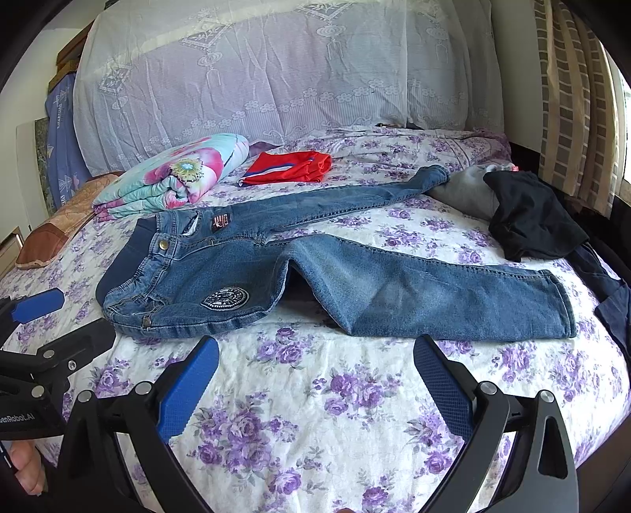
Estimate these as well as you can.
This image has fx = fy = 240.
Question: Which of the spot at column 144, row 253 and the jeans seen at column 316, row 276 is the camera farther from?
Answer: The spot at column 144, row 253.

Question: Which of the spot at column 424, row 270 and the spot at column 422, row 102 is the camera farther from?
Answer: The spot at column 422, row 102.

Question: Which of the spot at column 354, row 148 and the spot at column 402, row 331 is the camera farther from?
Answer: The spot at column 354, row 148.

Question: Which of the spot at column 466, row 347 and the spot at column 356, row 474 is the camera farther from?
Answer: The spot at column 466, row 347.

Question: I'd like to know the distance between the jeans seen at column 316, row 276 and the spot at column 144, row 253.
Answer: 0.257 m.

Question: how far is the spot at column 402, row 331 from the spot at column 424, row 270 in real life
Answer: 0.097 m.

